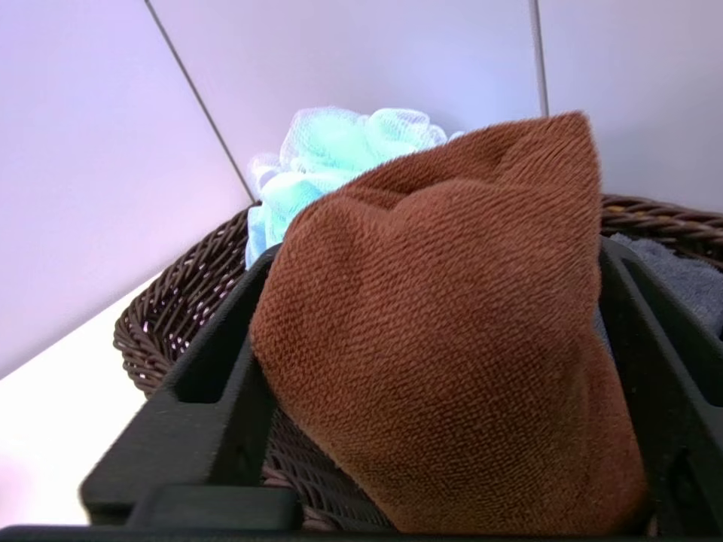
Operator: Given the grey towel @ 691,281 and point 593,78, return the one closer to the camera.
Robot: It's the grey towel @ 691,281.
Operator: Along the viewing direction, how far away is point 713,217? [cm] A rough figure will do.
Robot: It's roughly 19 cm from the lens.
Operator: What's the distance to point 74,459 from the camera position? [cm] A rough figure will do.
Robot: Approximately 36 cm.
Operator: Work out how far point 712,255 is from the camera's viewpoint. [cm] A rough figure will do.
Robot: Its depth is about 18 cm.
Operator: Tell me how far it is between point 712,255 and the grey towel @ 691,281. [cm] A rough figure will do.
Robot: I'd say 2 cm.
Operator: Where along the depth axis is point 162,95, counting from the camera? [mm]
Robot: Approximately 487 mm.
